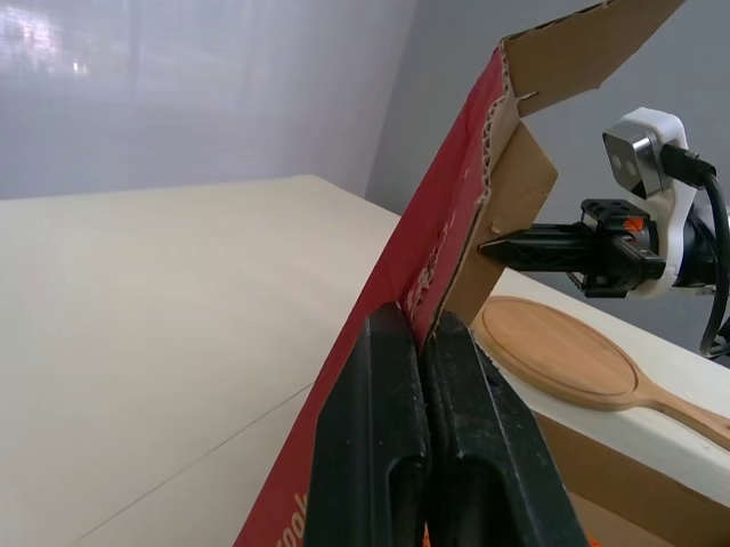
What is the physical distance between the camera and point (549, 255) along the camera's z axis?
0.912 ft

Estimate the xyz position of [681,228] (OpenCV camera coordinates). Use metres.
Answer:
(0.185, -0.029, 0.261)

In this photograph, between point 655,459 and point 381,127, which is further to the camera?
point 381,127

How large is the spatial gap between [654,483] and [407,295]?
0.964 feet

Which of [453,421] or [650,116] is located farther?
[650,116]

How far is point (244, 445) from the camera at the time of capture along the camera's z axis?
27.4 centimetres

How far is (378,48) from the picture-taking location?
2.853ft

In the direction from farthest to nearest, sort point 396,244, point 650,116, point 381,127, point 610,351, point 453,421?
point 381,127 → point 610,351 → point 650,116 → point 396,244 → point 453,421

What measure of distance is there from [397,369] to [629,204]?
11.20 inches

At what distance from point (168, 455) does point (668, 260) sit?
0.309m

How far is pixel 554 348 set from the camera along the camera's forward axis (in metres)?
0.495

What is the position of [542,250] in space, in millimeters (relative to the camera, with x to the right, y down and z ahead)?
(109, -17, 276)

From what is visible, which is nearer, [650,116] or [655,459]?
[650,116]

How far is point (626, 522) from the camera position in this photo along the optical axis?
0.980 feet

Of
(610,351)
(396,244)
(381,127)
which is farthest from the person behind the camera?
(381,127)

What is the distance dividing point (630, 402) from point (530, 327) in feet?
0.422

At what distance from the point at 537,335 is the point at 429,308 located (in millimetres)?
478

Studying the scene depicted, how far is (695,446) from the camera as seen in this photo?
416 mm

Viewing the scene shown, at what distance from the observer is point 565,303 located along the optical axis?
0.647 meters

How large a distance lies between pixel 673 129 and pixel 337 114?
69.8 centimetres

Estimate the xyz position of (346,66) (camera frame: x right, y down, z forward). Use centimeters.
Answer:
(-3.6, -39.3, 83.4)

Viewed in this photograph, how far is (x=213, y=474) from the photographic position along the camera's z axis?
251 millimetres

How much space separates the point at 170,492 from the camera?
0.770ft
